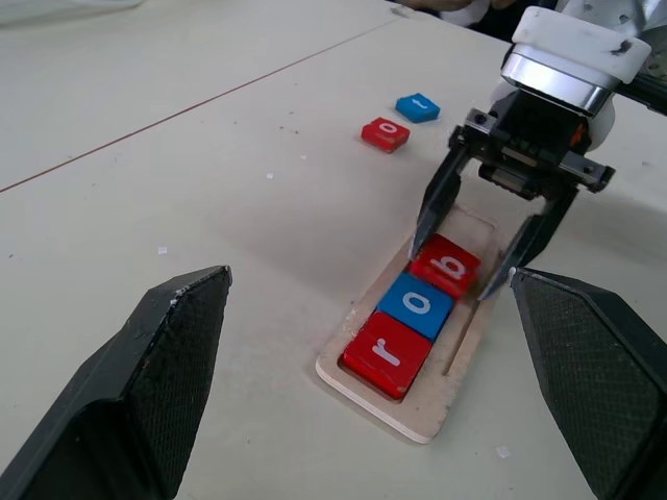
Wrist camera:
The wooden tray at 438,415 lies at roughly 16.9 cm from the camera.
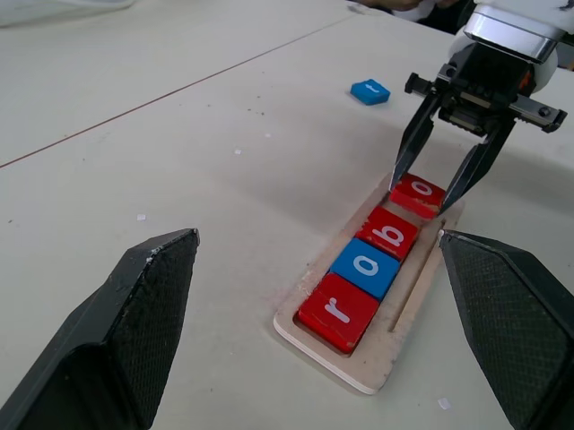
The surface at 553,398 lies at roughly 6.1 cm from the camera.
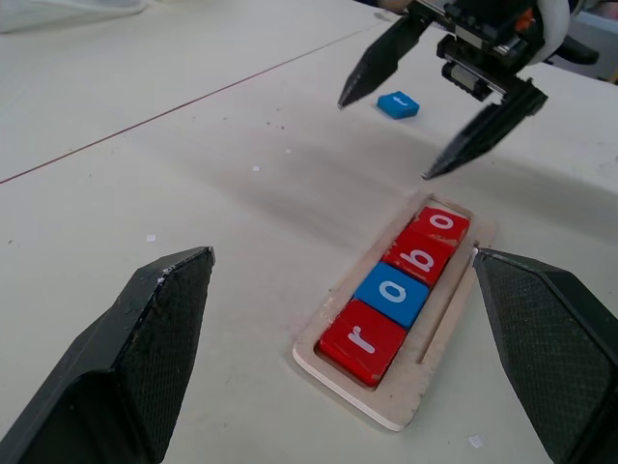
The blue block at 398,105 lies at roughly 35.1 cm from the camera.
